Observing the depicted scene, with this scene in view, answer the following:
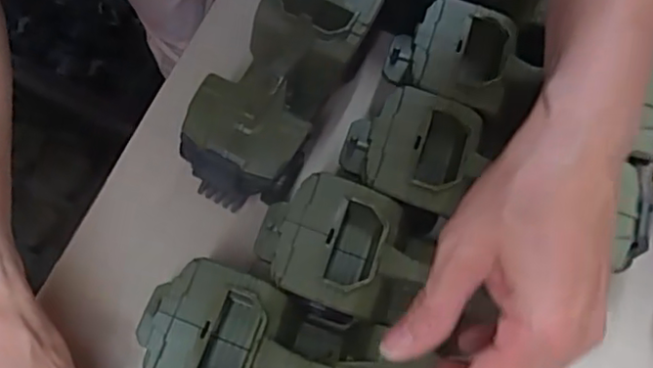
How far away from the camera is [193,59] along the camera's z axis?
1.644ft

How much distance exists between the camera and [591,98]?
266mm

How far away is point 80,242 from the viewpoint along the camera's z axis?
17.88 inches

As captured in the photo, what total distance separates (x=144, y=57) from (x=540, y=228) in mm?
893

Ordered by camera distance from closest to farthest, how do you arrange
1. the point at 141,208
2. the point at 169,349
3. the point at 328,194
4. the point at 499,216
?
the point at 499,216 → the point at 169,349 → the point at 328,194 → the point at 141,208

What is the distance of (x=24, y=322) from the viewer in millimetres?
332

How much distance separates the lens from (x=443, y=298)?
0.276m

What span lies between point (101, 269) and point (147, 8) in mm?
358

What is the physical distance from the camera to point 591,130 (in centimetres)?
26.1

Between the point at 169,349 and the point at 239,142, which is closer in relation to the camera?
the point at 169,349

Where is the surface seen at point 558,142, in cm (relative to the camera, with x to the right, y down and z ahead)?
(8.9, -1.7, 26.0)

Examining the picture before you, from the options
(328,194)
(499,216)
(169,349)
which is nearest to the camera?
(499,216)

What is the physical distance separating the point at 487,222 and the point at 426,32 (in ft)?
0.719

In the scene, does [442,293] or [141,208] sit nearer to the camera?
[442,293]

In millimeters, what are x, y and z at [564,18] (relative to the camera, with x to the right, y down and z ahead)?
(106, -75, 296)

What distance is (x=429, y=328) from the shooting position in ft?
0.916

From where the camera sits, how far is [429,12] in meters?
0.458

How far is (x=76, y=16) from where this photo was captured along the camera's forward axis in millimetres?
1030

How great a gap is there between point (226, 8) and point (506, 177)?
0.330 m

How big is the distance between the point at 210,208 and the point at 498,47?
9.25 inches

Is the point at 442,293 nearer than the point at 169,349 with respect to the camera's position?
Yes

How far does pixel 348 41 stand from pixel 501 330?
0.248m

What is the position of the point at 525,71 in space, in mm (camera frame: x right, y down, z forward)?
(136, -78, 454)
